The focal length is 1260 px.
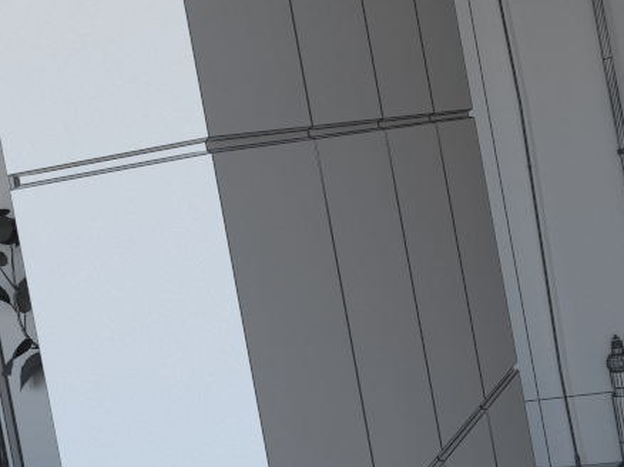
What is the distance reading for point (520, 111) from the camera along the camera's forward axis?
546 cm

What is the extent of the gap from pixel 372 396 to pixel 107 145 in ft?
2.79

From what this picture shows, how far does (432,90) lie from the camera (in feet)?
11.6

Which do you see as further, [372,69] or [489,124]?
[489,124]

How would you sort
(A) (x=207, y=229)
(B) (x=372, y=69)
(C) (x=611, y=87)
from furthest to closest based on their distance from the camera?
(C) (x=611, y=87), (B) (x=372, y=69), (A) (x=207, y=229)

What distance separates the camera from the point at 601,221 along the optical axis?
5454 mm

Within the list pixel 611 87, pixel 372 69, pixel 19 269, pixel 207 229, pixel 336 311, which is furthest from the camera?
pixel 19 269

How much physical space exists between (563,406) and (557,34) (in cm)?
164

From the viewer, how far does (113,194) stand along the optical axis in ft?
7.06

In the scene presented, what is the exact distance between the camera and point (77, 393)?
222 cm

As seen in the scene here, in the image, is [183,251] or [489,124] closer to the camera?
[183,251]

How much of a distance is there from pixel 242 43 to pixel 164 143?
281mm

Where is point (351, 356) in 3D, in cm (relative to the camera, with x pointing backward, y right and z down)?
(-257, 8, 25)

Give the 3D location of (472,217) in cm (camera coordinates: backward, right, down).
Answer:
(-375, 48, -5)

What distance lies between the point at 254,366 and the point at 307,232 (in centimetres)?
40

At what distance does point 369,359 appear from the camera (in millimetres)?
2673

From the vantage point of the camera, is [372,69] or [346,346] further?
[372,69]

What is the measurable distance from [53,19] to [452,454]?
1572 mm

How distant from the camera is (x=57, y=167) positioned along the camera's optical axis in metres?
2.19

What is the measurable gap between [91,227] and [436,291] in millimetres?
1293

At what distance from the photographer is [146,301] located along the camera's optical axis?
2.15 metres

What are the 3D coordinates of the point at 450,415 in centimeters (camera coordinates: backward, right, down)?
(-320, 35, 46)

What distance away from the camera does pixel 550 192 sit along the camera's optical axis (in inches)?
217
